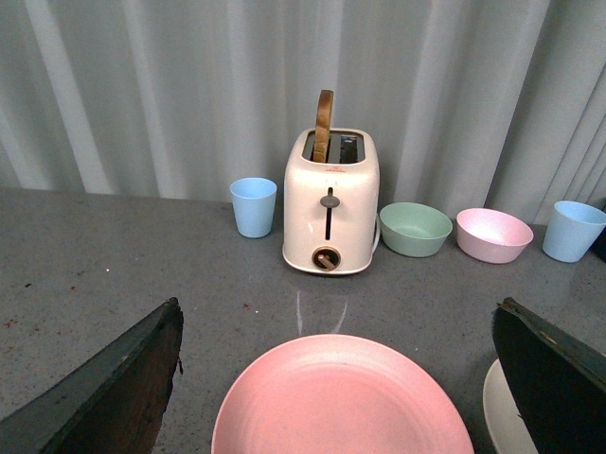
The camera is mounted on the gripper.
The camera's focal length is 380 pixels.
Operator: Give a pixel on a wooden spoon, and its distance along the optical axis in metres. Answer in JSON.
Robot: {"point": null, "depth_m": null}
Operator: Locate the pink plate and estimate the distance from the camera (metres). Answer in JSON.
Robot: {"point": [340, 403], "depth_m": 0.390}
